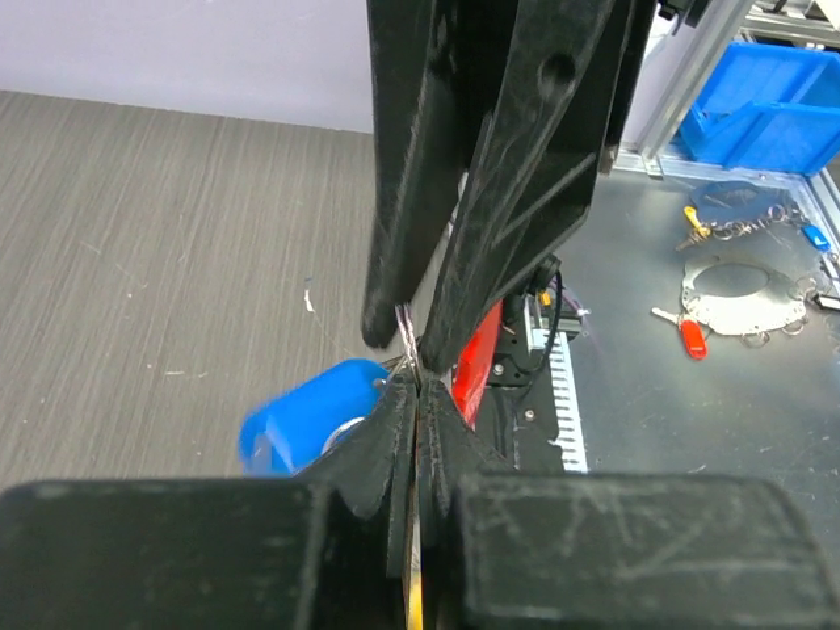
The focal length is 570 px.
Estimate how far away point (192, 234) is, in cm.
62.6
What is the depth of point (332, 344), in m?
0.57
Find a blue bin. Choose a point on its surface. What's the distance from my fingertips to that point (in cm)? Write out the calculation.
Where the fingertips would meet: pixel (414, 386), depth ≈ 14.9 cm
Blue bin: pixel (742, 118), depth ≈ 76.1 cm
Ahead = object depth - fingertip depth = 76.1 - 14.9 = 61.2 cm
Right of the fingertips ≈ 43.4 cm
Down from the fingertips ≈ -28.8 cm
Distance = √(ahead² + right² + down²) = √(61.2² + 43.4² + (-28.8)²) = 80.4 cm
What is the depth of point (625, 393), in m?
0.59
